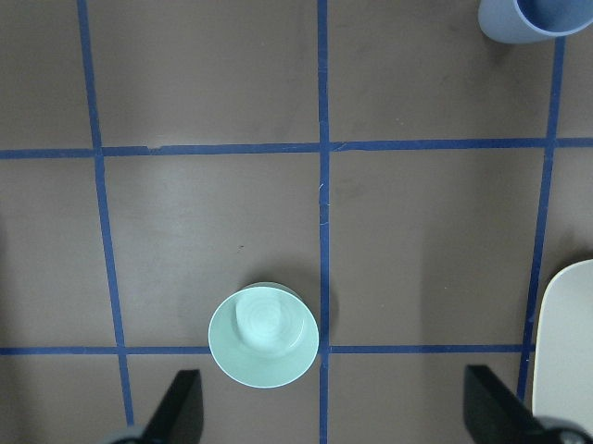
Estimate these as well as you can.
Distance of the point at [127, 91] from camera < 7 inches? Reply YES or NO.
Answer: NO
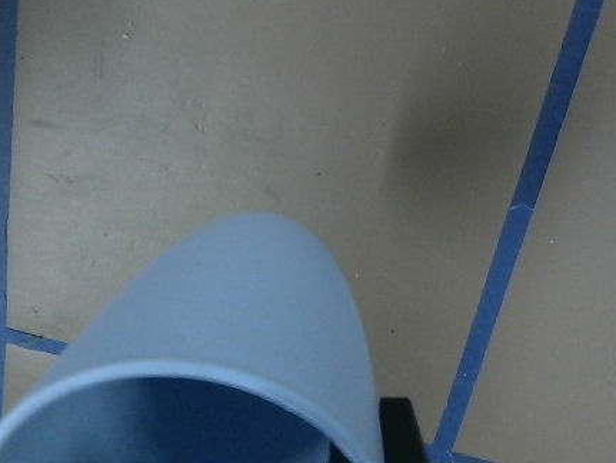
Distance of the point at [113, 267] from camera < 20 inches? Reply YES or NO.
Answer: YES
